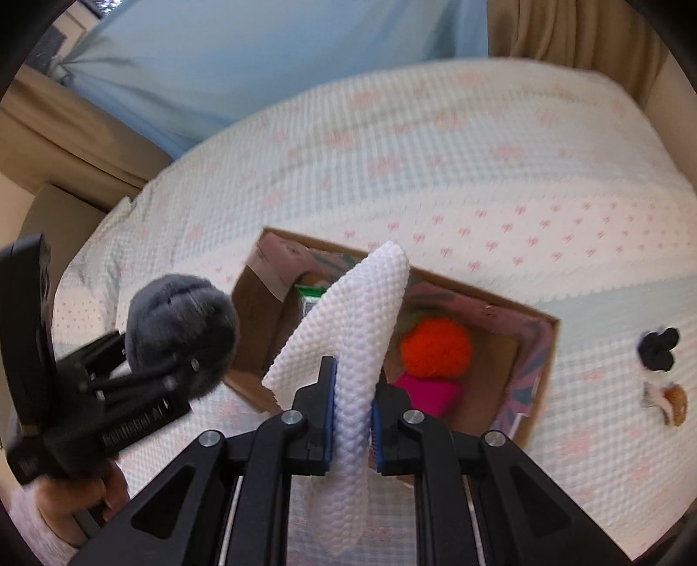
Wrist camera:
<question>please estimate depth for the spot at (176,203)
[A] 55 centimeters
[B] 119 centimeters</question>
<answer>[A]</answer>
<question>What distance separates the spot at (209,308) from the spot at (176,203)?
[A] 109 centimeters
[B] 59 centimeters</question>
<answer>[B]</answer>
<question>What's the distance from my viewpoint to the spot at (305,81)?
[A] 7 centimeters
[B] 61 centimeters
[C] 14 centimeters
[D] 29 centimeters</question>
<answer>[B]</answer>
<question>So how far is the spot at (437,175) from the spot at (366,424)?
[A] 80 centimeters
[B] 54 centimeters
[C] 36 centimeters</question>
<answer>[C]</answer>
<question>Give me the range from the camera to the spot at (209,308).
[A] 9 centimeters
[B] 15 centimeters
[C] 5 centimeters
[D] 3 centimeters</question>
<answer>[B]</answer>
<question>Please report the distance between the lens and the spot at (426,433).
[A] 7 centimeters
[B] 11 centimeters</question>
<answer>[A]</answer>
